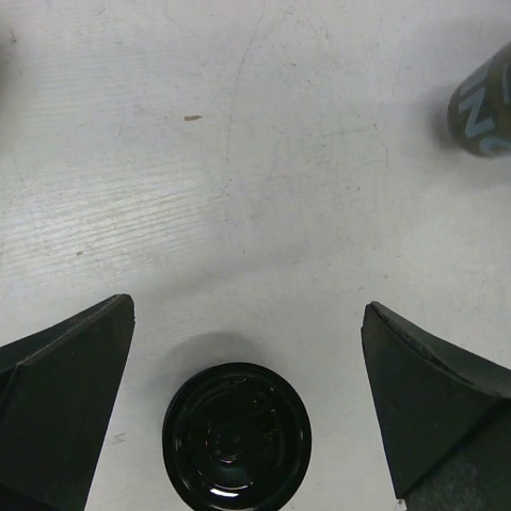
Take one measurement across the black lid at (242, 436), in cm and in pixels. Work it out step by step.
Physical size ≈ 9.0 cm
Edges: (163, 436), (310, 436)
Size in the image = 310 - 163 = 147 px
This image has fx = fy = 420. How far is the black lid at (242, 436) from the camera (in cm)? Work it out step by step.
Depth = focal length × physical size / size in the image = 420 × 9.0 / 147 = 25.7 cm
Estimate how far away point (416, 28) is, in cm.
34.9
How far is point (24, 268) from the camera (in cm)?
27.1
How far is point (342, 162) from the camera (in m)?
0.33
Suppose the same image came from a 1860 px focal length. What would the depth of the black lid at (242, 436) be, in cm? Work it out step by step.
Depth = focal length × physical size / size in the image = 1860 × 9.0 / 147 = 113.9 cm
